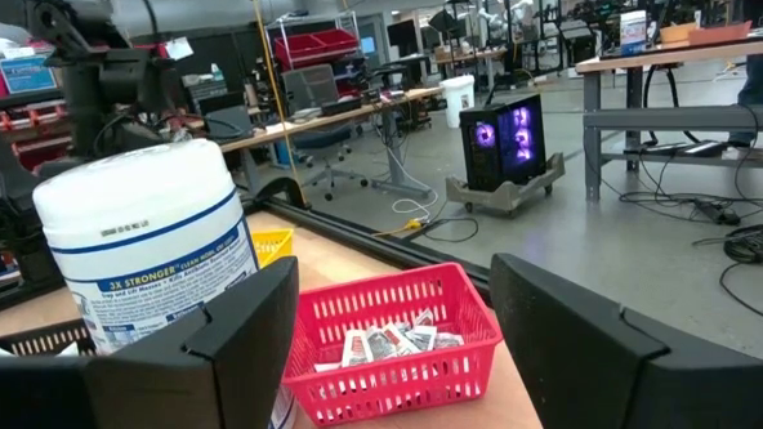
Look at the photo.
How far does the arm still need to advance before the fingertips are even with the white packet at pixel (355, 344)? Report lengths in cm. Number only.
17.9
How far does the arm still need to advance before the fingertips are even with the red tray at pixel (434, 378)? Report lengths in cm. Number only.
12.5
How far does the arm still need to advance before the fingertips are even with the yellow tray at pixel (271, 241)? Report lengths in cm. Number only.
38.6
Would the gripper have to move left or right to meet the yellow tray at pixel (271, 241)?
left
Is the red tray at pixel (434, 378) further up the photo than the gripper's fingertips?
no
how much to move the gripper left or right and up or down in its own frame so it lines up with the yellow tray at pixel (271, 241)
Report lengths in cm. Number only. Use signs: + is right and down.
[-11.4, +18.3]
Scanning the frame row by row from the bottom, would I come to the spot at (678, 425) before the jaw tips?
yes
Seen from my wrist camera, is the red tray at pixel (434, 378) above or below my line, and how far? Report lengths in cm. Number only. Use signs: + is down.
+15.6
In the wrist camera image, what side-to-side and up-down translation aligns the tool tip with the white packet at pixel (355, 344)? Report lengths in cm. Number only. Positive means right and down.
[-0.8, +17.3]
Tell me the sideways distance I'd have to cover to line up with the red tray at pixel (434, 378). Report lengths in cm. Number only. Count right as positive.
+4.6
